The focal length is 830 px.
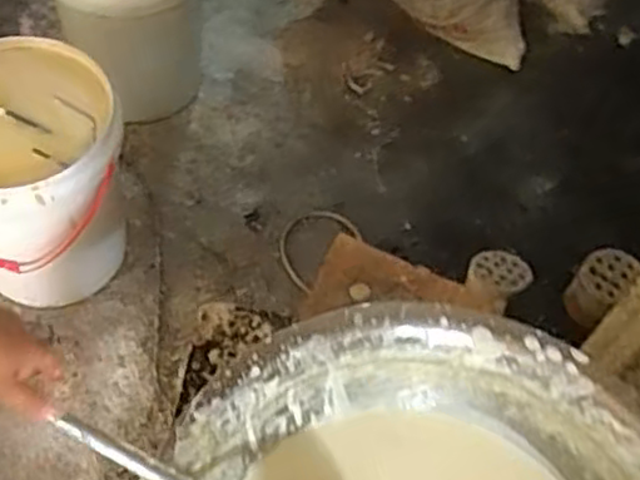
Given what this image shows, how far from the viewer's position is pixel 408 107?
164.5 centimetres

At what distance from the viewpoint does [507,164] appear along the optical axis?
1581 mm

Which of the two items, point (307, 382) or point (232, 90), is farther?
point (232, 90)

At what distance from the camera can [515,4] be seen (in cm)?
172.3

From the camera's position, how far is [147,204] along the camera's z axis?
4.860 ft

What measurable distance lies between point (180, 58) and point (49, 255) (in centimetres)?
47.4

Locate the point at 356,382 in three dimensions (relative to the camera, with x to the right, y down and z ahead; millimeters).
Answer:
(30, 121, 712)

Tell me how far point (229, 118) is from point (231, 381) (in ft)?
3.41

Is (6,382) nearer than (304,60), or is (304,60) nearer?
(6,382)

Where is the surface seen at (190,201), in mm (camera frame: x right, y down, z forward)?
(-236, -71, 1495)

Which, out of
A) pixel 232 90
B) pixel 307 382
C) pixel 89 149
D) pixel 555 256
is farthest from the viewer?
pixel 232 90

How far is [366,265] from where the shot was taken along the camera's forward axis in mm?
840

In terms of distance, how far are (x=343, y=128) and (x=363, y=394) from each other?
94.1 cm

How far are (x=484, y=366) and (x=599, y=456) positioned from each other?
109mm

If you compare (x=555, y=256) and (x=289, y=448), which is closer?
(x=289, y=448)

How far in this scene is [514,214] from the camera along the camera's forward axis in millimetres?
1519

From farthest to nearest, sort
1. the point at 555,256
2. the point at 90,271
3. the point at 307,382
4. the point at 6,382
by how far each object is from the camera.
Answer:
1. the point at 555,256
2. the point at 90,271
3. the point at 307,382
4. the point at 6,382

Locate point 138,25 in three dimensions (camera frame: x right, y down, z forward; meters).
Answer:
(-0.311, -0.367, 1.398)

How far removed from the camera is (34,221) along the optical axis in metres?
1.14

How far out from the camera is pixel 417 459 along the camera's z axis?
0.72 meters

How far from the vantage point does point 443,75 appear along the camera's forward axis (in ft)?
5.52

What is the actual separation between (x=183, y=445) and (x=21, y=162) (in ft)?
2.11

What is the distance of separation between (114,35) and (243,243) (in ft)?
1.41
